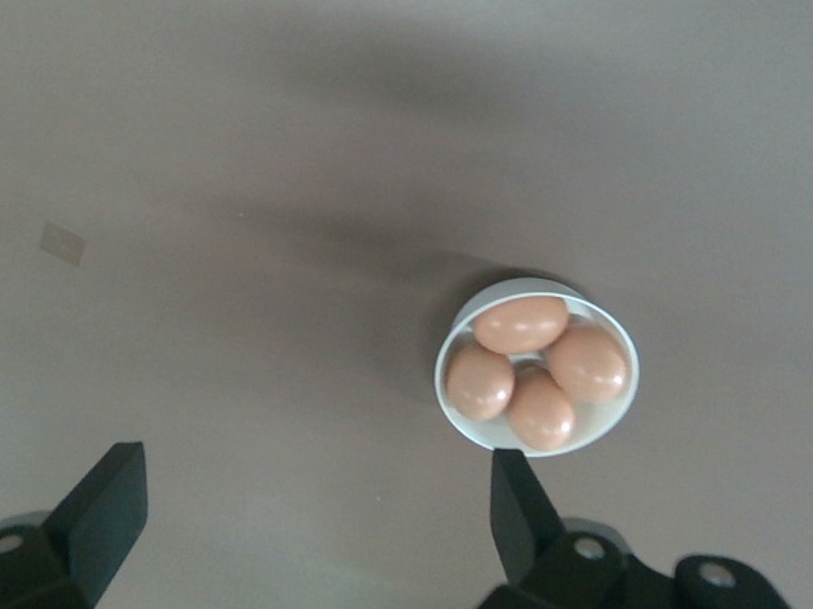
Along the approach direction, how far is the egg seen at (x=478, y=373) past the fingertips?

Still 19.2 cm.

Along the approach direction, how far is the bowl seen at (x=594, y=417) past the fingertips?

Still 19.9 cm.

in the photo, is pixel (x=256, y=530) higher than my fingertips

No.

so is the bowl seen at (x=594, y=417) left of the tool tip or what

No

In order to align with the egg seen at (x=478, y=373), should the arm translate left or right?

Should be right.

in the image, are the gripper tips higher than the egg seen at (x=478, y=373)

No.

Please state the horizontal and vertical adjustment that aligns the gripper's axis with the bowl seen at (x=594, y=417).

Go 15.9 cm to the right and 7.3 cm down.

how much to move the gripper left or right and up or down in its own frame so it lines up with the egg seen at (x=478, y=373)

Aligning the claw with the egg seen at (x=478, y=373) in the gripper's frame takes 8.3 cm to the right and 4.1 cm down.

